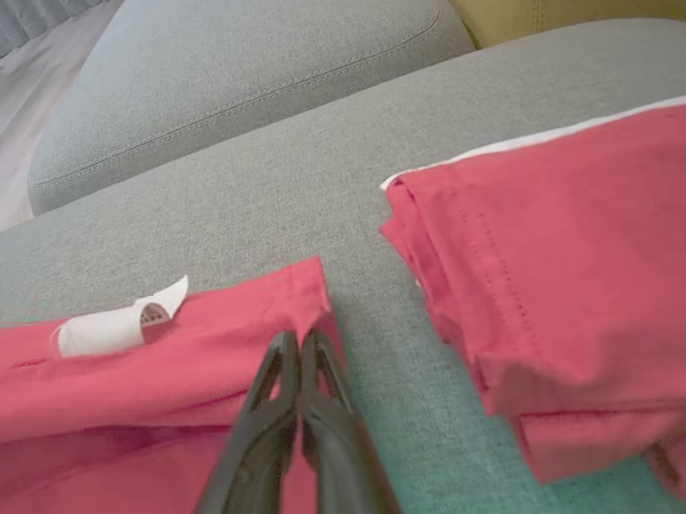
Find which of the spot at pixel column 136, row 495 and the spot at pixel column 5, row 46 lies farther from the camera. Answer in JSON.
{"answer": "spot at pixel column 5, row 46"}
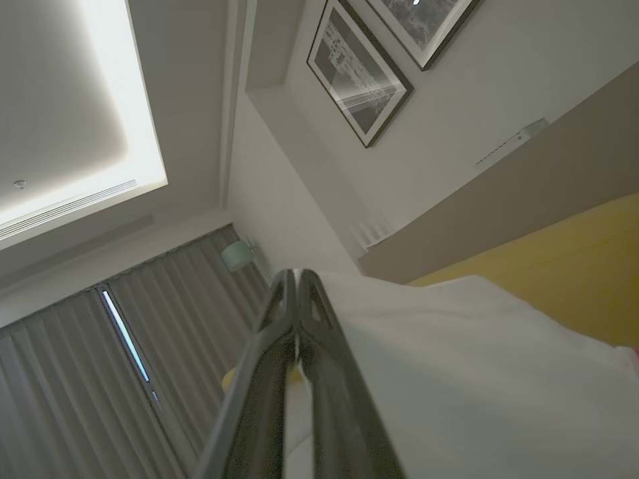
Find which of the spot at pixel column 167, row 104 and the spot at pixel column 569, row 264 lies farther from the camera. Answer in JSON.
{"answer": "spot at pixel column 167, row 104"}
